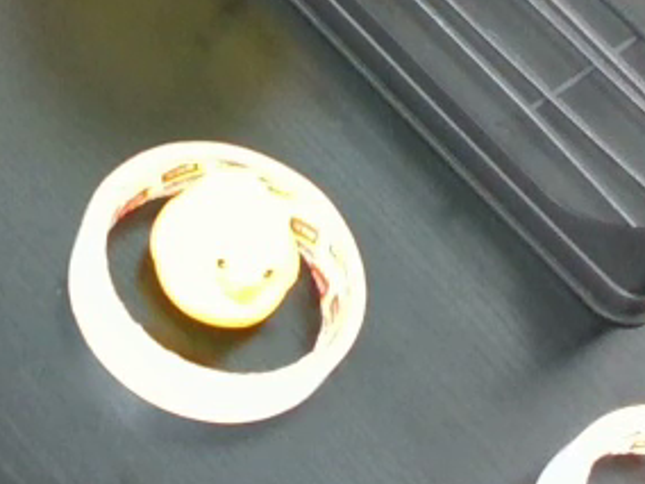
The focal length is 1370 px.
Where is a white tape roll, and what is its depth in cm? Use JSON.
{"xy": [187, 389], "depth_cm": 42.1}
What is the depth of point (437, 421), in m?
0.454
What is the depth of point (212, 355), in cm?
44.1
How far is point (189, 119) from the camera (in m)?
0.485
